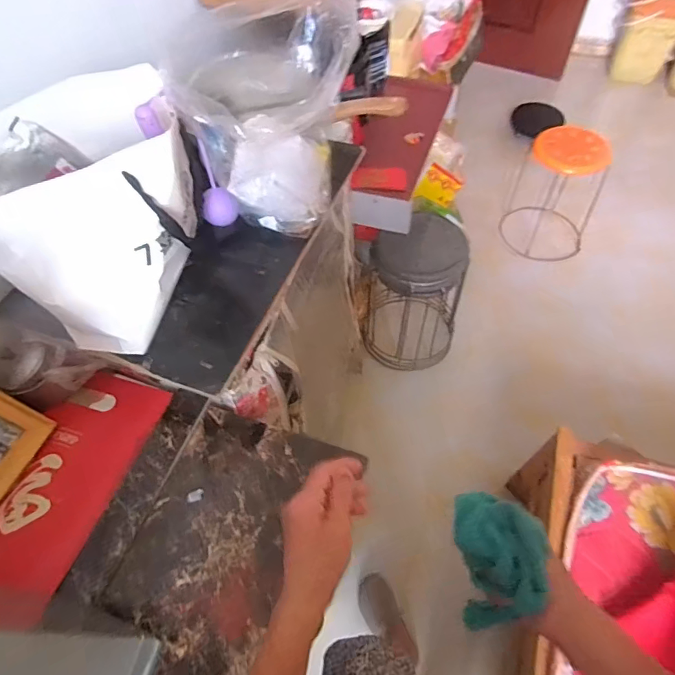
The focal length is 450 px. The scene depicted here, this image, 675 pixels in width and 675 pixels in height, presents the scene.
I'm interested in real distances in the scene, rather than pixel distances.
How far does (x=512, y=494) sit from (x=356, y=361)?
0.630 metres

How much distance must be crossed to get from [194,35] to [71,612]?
1045 mm

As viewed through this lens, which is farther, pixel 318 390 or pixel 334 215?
pixel 318 390

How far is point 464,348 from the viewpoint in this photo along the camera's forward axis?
64.67 inches

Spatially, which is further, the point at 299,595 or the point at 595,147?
the point at 595,147

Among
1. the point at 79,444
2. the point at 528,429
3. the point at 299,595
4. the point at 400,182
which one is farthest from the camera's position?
the point at 528,429

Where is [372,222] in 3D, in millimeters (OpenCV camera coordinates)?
(90, -292, 1159)

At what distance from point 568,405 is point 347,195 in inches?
37.60

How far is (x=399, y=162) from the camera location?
132.9 cm

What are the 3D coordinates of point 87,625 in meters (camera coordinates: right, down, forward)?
(-0.299, 0.345, 0.530)

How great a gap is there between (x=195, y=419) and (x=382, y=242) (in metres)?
0.773

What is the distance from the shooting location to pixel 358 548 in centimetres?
123.5

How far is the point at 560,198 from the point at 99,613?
6.617 feet

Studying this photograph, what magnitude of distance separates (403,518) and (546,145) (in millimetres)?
1350

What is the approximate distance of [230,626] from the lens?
530mm

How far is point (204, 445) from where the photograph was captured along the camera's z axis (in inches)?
26.29

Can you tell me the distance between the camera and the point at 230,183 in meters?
0.650

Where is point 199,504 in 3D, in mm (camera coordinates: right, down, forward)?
(-190, 232, 617)

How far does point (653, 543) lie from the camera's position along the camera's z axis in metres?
0.907

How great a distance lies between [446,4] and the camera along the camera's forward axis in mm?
1521

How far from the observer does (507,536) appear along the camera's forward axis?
44.4 cm

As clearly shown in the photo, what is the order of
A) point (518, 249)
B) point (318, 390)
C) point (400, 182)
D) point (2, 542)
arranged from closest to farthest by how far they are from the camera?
point (2, 542) → point (400, 182) → point (318, 390) → point (518, 249)

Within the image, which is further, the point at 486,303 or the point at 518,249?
the point at 518,249
